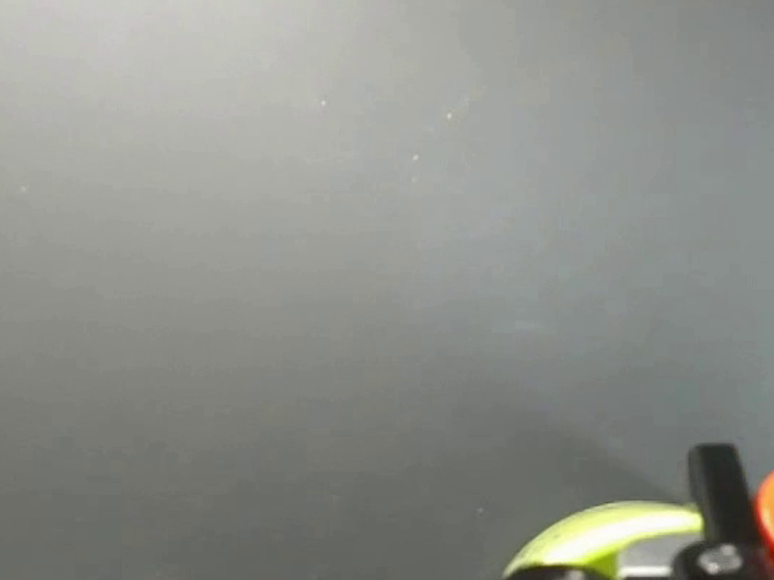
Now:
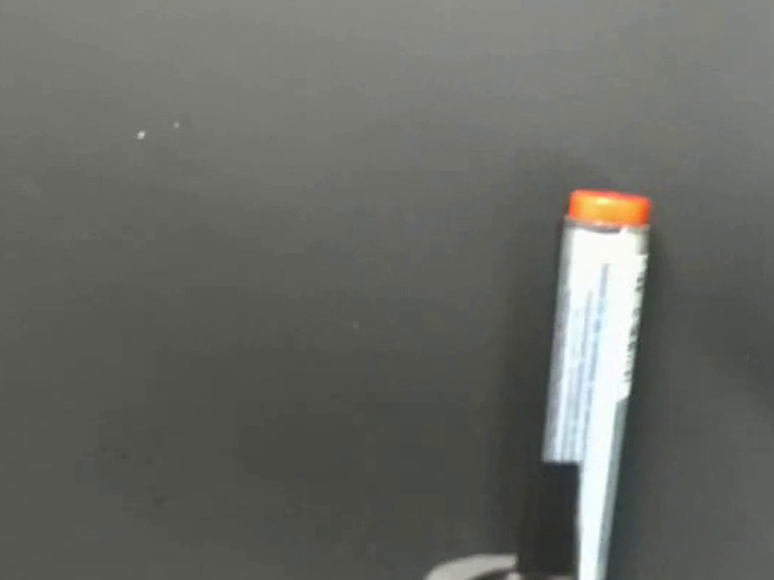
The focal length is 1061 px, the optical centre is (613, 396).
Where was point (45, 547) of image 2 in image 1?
out of view
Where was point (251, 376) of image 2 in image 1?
out of view
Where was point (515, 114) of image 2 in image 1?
[9, 457]
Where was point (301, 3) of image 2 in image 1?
out of view
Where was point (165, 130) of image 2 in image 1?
out of view
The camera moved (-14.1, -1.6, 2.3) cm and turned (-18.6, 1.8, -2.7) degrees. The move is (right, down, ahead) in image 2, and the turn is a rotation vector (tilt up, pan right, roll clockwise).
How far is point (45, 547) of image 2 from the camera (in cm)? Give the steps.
In image 1: out of view, so can't triangulate
Depth by eye ≈ 25.4 cm
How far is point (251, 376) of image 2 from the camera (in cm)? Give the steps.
In image 1: out of view, so can't triangulate
Depth by eye ≈ 24.6 cm
